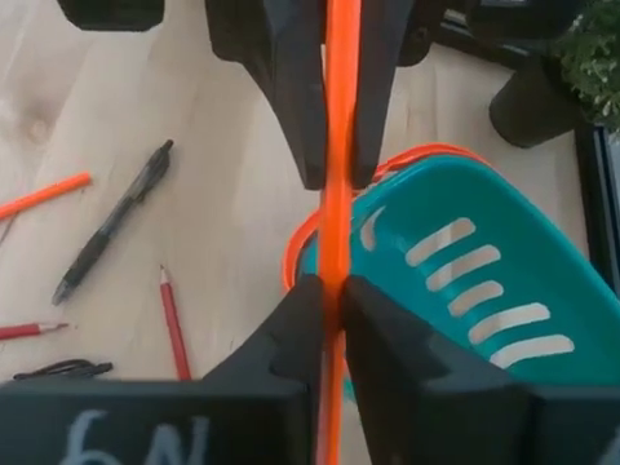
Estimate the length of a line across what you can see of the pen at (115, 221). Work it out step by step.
Actual size ~ 13.5 cm
Edges: (54, 304), (170, 149)
Apparent size = sqrt((170 - 54)**2 + (304 - 149)**2) = 194 px
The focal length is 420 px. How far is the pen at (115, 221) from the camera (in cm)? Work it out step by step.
Distance = focal length * actual size / apparent size = 420 * 13.5 / 194 = 29.2 cm
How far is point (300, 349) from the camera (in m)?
0.067
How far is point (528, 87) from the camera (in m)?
0.362
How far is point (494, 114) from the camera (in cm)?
41.0
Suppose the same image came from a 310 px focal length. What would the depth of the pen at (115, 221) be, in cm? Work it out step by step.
Distance = focal length * actual size / apparent size = 310 * 13.5 / 194 = 21.6 cm
